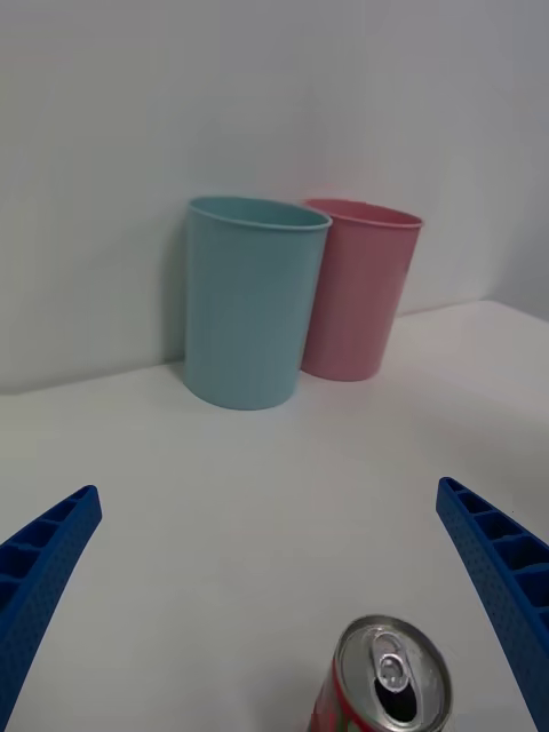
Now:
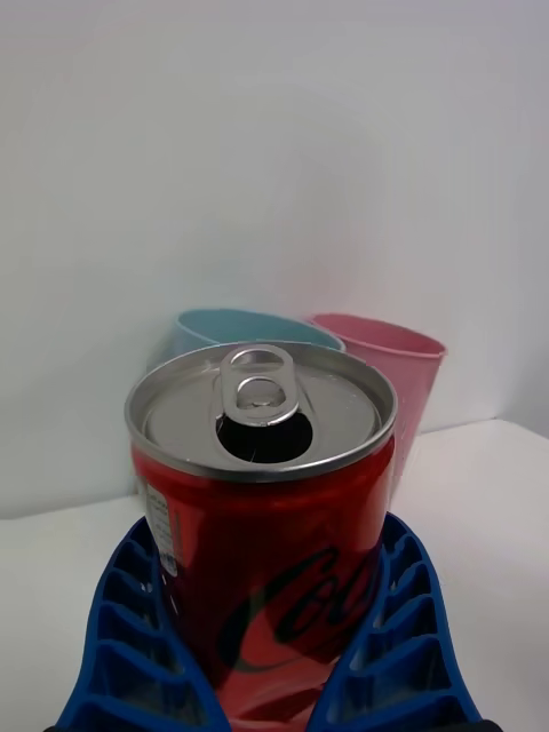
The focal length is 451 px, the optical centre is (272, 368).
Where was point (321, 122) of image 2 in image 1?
[305, 4]
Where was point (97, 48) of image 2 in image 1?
out of view
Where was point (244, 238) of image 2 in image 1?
[239, 127]
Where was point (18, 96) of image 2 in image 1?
out of view
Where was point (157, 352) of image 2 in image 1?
[172, 237]
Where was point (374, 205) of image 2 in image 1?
[359, 87]
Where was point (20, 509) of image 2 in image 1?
[74, 374]
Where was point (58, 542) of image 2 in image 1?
[110, 396]
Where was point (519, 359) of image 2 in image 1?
[505, 240]
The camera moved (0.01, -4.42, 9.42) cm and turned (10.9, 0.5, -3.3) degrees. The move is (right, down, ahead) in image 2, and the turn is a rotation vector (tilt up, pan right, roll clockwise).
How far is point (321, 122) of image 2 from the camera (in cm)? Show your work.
In image 1: (305, 4)
Lens distortion: small
Without the rotation = (305, 4) rotated by (-10.9, -0.5, 3.3) degrees = (313, 130)
Parallax in x = 313 - 321 = -8 px, too small to triangulate
Depth ≈ 48.3 cm
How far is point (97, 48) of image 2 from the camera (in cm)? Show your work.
In image 1: out of view, so can't triangulate
Depth ≈ 35.0 cm
